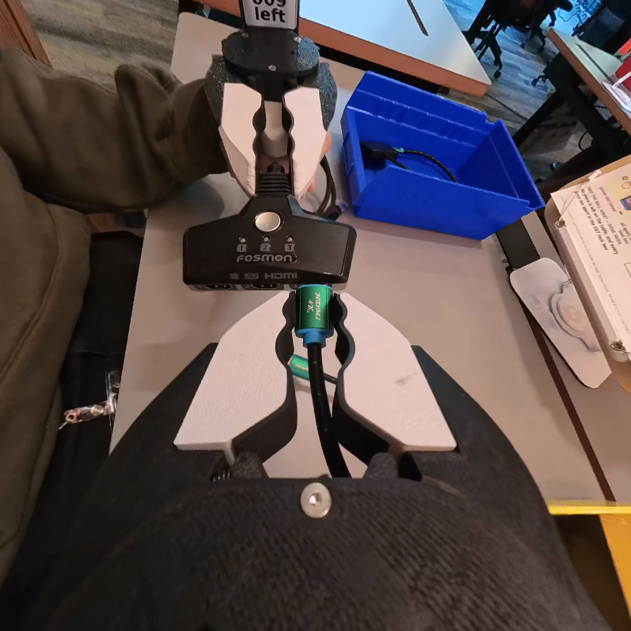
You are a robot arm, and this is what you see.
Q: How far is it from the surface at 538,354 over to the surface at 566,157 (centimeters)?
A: 333.5 centimeters.
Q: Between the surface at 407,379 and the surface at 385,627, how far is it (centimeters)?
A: 5.3 centimeters.
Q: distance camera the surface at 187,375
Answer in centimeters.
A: 8.2 centimeters.
